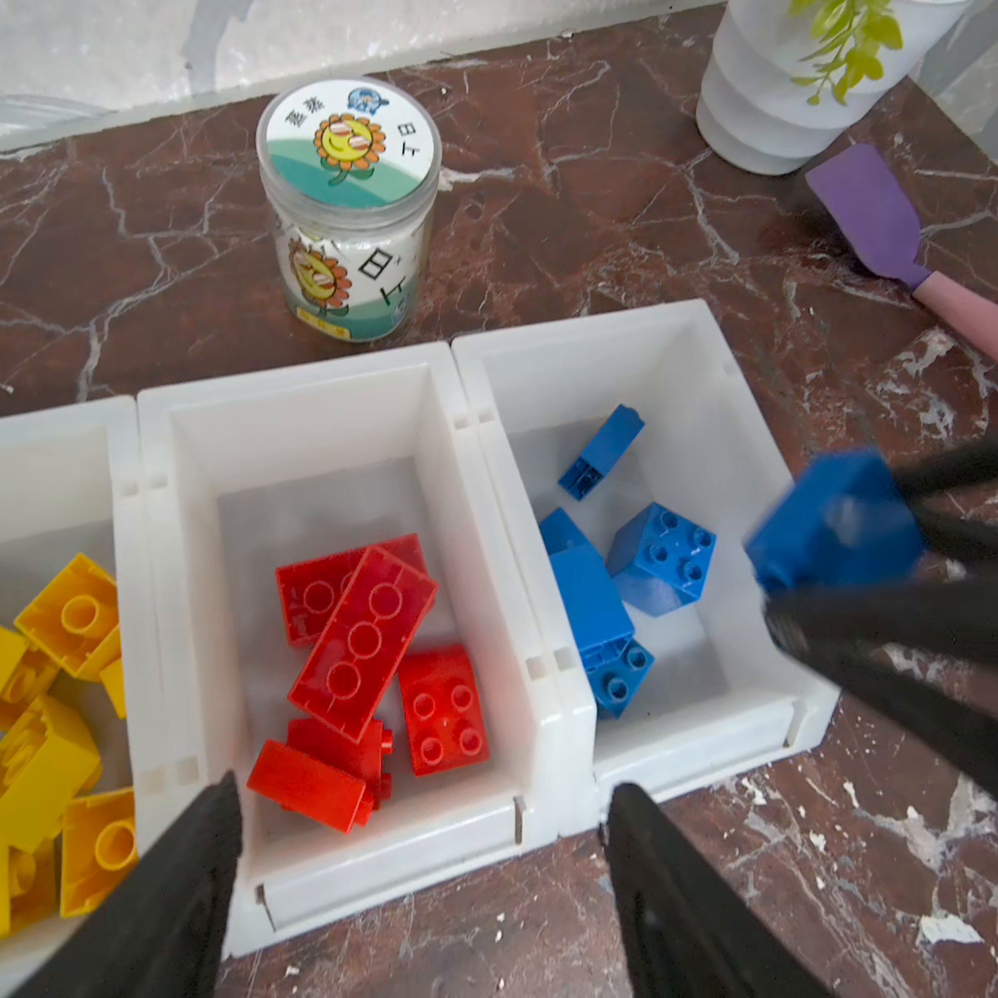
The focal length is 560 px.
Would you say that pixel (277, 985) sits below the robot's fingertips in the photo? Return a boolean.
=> True.
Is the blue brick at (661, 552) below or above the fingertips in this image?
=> Above.
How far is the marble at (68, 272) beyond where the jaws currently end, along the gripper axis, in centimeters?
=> 27 centimeters.
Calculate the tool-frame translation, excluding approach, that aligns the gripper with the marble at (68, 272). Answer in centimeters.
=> Left by 20 centimeters and up by 5 centimeters.
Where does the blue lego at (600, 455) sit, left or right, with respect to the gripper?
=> Right.
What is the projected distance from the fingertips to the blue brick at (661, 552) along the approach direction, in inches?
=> 6 inches.
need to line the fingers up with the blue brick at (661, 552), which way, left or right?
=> Right.
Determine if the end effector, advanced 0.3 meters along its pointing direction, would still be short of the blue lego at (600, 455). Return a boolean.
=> False
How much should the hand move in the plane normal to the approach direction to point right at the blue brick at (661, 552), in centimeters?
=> Right by 11 centimeters and down by 4 centimeters.
